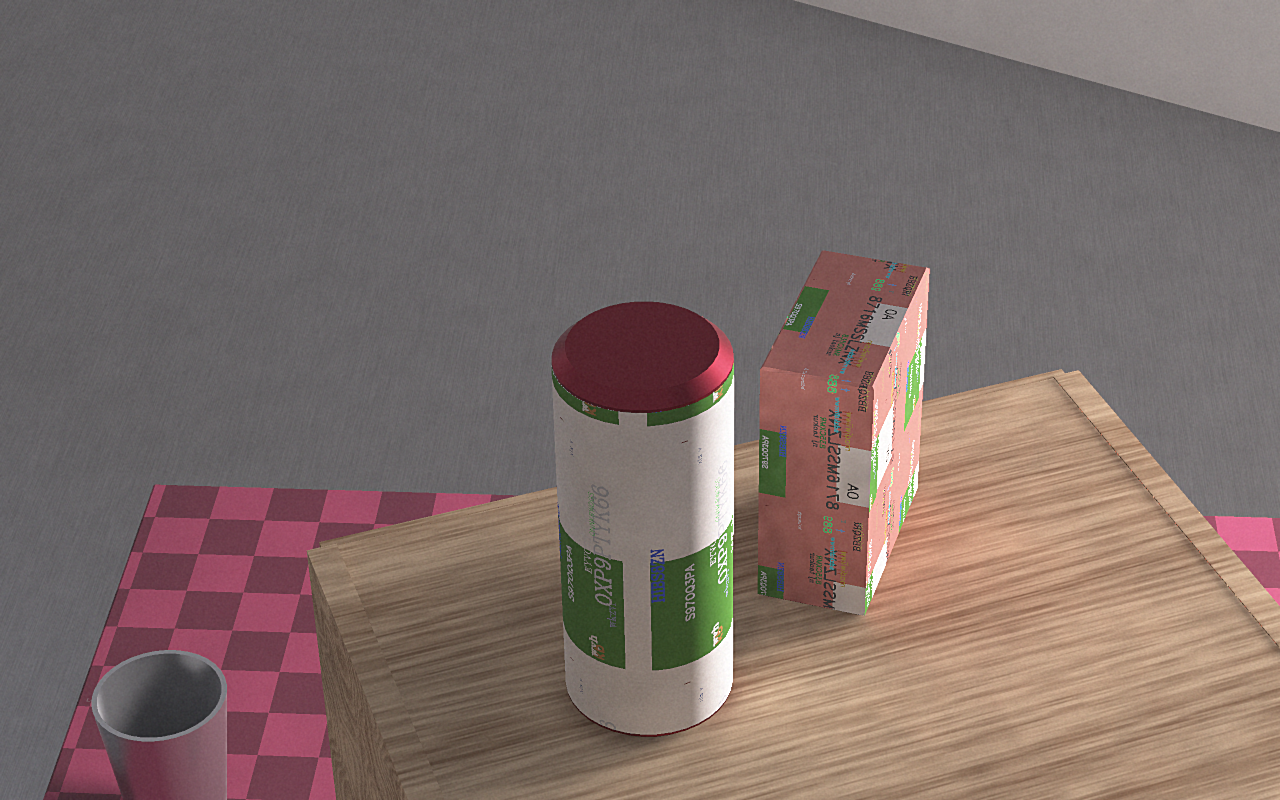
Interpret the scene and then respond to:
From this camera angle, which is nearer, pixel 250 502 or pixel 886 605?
pixel 886 605

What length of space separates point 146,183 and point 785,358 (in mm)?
3132

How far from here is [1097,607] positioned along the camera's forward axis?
88.0 centimetres

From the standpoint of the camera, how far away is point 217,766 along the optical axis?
1513mm

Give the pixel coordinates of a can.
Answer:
(645, 515)

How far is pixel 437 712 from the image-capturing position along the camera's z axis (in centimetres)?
84.4

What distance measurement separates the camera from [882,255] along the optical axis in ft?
12.048

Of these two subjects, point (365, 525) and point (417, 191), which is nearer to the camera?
point (365, 525)

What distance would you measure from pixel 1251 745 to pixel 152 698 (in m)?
0.859

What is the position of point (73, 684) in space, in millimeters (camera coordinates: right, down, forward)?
(-636, 319, 2994)

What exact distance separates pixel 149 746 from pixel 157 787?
0.035 metres

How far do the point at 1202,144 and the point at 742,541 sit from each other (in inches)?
122.66

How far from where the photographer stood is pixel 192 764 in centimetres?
149.2

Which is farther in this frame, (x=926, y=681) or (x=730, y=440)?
(x=926, y=681)

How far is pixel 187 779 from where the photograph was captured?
149.7cm

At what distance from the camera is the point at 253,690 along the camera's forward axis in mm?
1657

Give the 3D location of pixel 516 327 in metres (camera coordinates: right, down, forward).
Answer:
(-0.164, -0.096, 3.547)

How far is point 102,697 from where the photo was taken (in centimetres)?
150.8
